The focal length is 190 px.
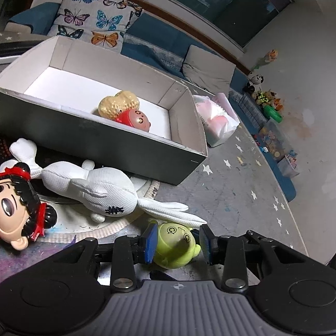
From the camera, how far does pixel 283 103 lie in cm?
196.2

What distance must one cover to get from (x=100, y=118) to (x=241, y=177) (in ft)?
1.166

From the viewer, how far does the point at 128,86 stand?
0.346 meters

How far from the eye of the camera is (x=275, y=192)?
1.665 ft

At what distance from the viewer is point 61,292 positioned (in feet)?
0.156

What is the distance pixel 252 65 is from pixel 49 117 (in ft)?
9.842

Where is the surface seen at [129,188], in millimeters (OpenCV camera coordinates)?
(-38, 20, 186)

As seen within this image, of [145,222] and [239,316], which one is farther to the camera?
[145,222]

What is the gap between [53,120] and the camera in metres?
0.170

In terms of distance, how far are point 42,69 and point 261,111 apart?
227.8 cm

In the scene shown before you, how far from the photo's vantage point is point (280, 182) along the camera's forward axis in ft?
5.123

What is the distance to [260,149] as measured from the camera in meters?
1.631

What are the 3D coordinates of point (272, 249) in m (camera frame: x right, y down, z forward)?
(0.052, 0.040, 0.079)

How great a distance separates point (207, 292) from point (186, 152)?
0.621ft

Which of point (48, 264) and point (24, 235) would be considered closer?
point (48, 264)

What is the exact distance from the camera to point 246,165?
1.594 feet
